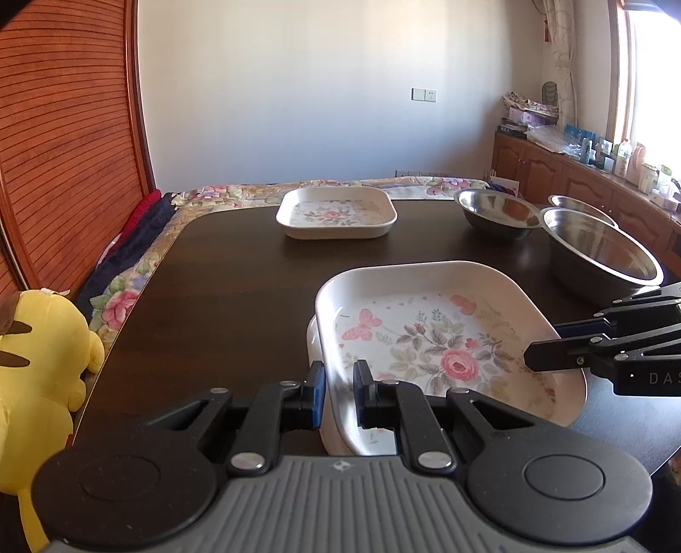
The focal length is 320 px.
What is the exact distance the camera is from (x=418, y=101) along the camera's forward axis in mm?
1813

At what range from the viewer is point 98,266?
2.323ft

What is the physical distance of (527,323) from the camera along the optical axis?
19.1cm

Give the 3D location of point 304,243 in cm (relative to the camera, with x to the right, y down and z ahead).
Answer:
(-4.6, -6.1, 36.9)

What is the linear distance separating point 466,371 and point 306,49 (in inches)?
83.60

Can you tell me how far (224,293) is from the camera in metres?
0.29

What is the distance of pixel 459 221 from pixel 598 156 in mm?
1704

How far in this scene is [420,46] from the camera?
1576 mm

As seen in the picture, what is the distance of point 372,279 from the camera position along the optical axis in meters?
0.22

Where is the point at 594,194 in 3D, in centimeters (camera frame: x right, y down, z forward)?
(127.8, -51.4, 116.9)

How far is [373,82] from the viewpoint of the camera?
1722 mm

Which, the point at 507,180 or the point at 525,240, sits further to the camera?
the point at 507,180

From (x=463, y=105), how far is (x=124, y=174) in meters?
2.11

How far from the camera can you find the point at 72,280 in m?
0.61

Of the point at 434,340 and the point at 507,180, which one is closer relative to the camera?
the point at 434,340

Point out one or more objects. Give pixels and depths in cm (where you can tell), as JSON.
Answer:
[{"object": "smaller steel bowl", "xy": [496, 209], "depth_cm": 40.7}, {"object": "dark brown table", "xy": [238, 277], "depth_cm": 31.1}, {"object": "yellow soft toy", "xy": [38, 362]}, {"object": "flowery blanket", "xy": [332, 187]}, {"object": "brown slatted door", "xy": [64, 149]}, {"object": "flowered plate", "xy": [433, 340], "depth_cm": 20.0}]

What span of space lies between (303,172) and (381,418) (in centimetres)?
216.0

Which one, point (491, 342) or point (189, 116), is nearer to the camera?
point (491, 342)
